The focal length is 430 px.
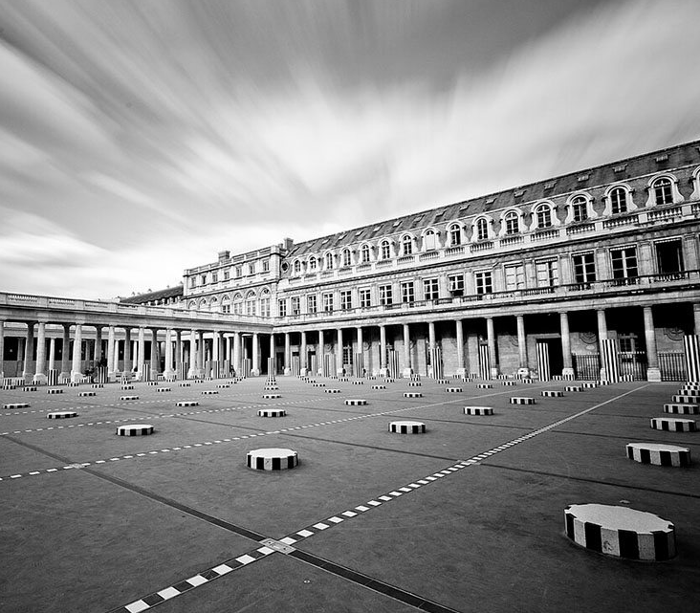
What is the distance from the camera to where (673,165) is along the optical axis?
3361 cm

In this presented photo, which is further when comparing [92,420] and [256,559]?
[92,420]

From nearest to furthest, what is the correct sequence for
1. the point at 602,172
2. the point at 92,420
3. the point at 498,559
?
the point at 498,559, the point at 92,420, the point at 602,172

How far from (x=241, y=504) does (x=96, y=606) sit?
253cm

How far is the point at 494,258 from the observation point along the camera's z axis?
4098 cm

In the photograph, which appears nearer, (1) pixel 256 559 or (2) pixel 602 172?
(1) pixel 256 559

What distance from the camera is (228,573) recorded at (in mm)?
4082

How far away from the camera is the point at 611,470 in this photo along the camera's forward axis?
7503mm

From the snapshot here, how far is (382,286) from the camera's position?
49.5m

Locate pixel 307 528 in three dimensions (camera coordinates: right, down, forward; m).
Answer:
(-0.51, 2.64, 5.12)

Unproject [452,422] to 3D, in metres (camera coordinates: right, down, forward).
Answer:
(3.22, 3.63, 13.35)

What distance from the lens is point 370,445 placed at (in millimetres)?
9963

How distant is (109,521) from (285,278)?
5581cm

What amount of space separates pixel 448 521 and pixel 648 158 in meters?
41.7

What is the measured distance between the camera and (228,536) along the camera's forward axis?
4948mm

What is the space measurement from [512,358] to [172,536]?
39893 mm

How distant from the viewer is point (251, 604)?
354 centimetres

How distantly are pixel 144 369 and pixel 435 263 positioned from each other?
109 feet

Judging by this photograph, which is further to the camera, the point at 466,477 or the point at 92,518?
the point at 466,477

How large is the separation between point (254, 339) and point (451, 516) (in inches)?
2104

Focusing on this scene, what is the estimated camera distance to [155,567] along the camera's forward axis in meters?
4.22

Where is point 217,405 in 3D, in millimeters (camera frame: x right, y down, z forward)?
(-5824, 4370, 18898)

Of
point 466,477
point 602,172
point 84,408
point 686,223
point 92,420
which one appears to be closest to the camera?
point 466,477
